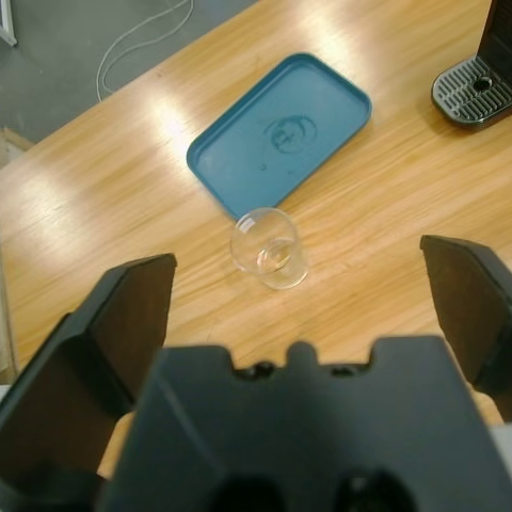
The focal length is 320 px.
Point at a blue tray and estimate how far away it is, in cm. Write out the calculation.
Pixel: (303, 111)
Endpoints: (213, 193), (342, 76)
Size in pixels = sqrt((342 - 213)^2 + (193 - 76)^2) = 174 px
True size: about 23.8 cm
Depth = focal length * true size / size in pixels = 320 * 23.8 / 174 = 43.8 cm
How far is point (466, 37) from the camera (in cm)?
41.1
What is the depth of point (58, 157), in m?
0.536
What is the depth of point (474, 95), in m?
0.364
